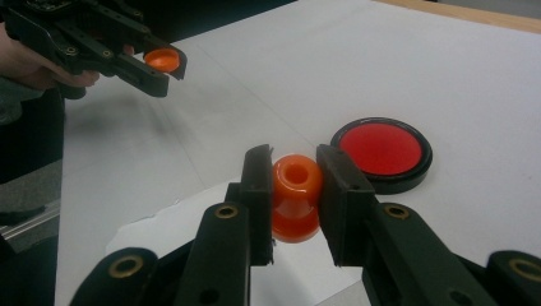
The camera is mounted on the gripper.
what is distance of the small orange stamp at x=295, y=194 to the camera
[A] 1.5 centimetres [B] 8.3 centimetres [C] 2.6 centimetres [D] 4.7 centimetres

[B]

The surface at x=350, y=208 is it farther from camera than the surface at x=278, y=64?
[A] Yes [B] No

[B]

What distance separates the surface at x=185, y=225 from the camera?
[A] 28.6 centimetres [B] 19.0 centimetres [C] 12.6 centimetres

[B]

How far off is the surface at x=151, y=61 from whoever took this picture?
[A] 22.0 centimetres [B] 11.0 centimetres [C] 87.5 centimetres [D] 43.8 centimetres

[A]

What's the distance between the surface at x=278, y=64 and the small orange stamp at x=295, y=194?
[A] 7.3 centimetres [B] 11.6 centimetres [C] 18.4 centimetres [D] 29.1 centimetres

[D]

I'd like to know the distance between the surface at x=151, y=61 and the surface at x=500, y=182.
[A] 26.4 centimetres [B] 54.9 centimetres

[A]

